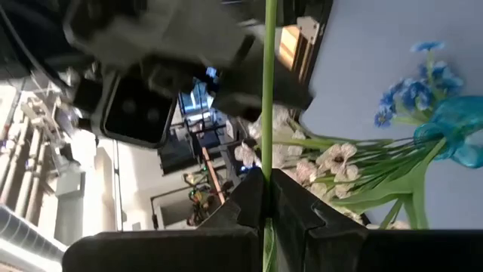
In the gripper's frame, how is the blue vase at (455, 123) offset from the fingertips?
Right 0.231 m, down 0.023 m, forward 0.170 m.
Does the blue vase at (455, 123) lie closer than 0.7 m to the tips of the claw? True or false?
True.
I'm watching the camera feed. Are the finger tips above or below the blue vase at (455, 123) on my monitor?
Below.
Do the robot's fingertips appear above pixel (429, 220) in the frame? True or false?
True.
